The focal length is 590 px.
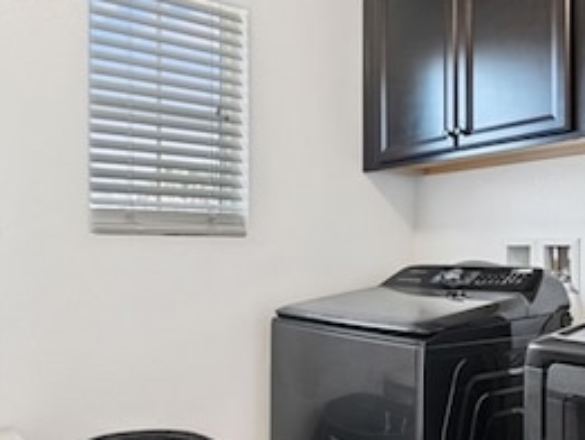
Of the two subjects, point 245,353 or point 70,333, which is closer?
point 70,333

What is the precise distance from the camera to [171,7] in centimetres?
205

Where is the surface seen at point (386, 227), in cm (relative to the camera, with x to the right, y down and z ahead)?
(40, 4, 255)

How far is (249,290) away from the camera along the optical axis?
7.03 feet

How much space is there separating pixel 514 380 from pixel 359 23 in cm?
155

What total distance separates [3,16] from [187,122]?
25.0 inches

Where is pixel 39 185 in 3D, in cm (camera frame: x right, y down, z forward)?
(-77, -10, 174)

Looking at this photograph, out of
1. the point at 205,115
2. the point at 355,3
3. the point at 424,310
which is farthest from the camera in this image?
the point at 355,3

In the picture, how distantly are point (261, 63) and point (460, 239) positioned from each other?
1.07 m

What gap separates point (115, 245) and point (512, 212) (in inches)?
58.1

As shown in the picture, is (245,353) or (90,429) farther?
(245,353)

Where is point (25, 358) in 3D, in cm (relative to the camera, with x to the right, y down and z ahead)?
(-80, 41, 167)

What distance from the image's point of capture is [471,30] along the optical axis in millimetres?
2076

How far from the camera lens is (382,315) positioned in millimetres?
1732

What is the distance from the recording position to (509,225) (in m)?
2.30

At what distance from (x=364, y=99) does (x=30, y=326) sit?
1.57 m

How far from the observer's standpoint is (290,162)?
2.28 m

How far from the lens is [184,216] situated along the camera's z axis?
6.60 feet

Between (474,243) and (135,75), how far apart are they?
4.74 feet

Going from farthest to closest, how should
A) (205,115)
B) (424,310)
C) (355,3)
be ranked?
(355,3) > (205,115) > (424,310)

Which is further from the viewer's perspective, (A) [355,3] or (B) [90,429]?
(A) [355,3]

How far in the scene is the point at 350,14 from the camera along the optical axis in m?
2.50

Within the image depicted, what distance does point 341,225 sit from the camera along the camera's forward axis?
7.91ft
